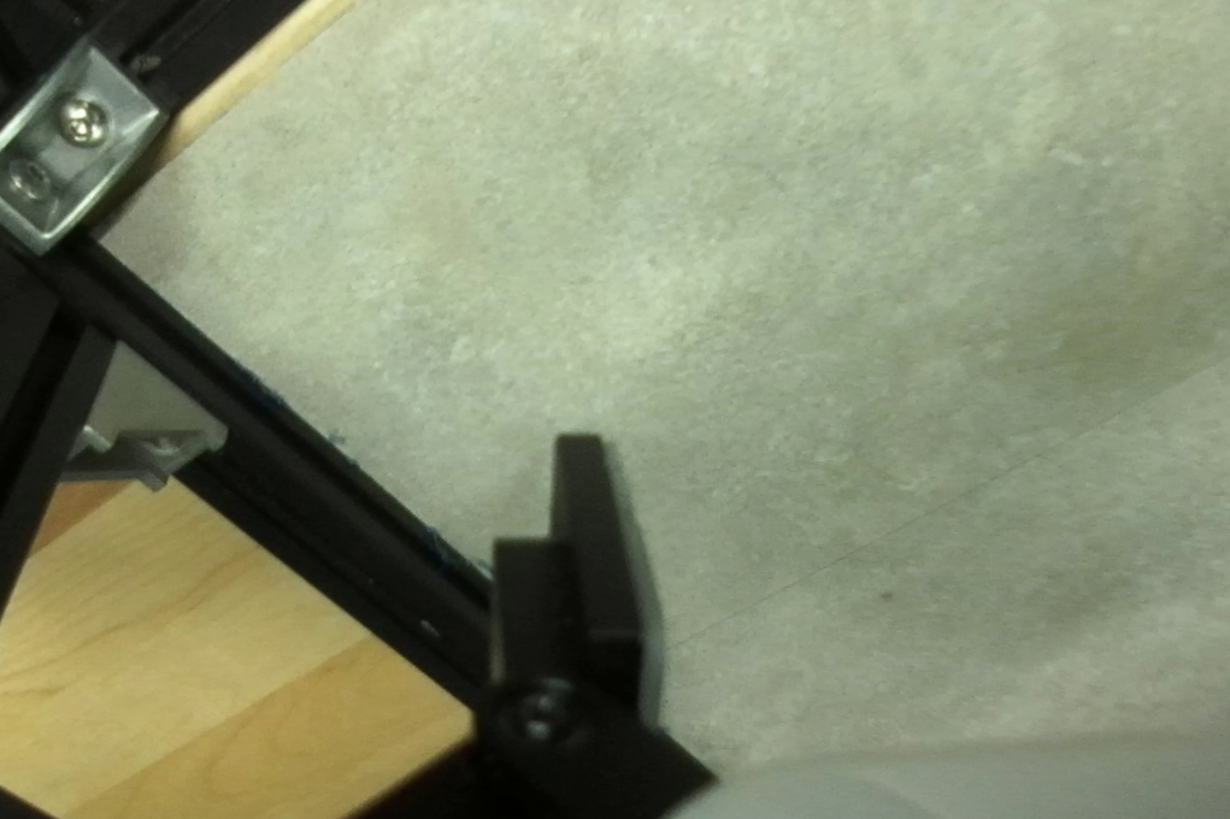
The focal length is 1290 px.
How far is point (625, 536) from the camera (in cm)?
12.6
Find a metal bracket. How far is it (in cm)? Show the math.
Position in the image: (78, 129)
Endpoints: (17, 107), (107, 192)
Span in pixels = sqrt((107 - 17)^2 + (192 - 107)^2) = 124 px
Actual span: about 2.1 cm
Depth = focal length * actual span / span in pixels = 1290 * 2.1 / 124 = 21.8 cm
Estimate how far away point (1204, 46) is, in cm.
22.4
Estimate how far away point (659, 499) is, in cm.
29.0
